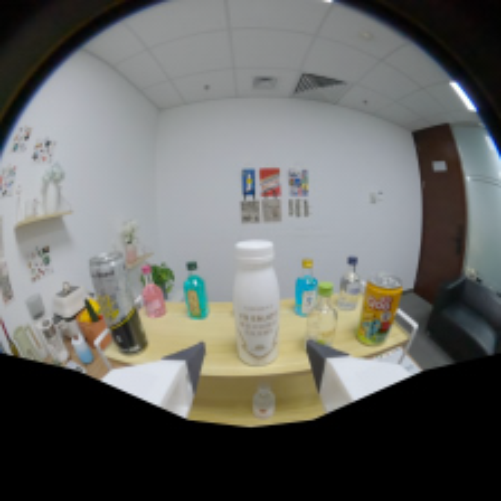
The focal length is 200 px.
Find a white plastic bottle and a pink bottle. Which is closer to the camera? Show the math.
White plastic bottle: pixel (256, 294), depth: about 19.1 cm
Pink bottle: pixel (153, 300), depth: about 31.6 cm
Compare the depths: 19.1 < 31.6
Closer to the camera: white plastic bottle
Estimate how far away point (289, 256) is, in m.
2.101
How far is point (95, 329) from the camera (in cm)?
53.0
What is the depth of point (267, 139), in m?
1.815
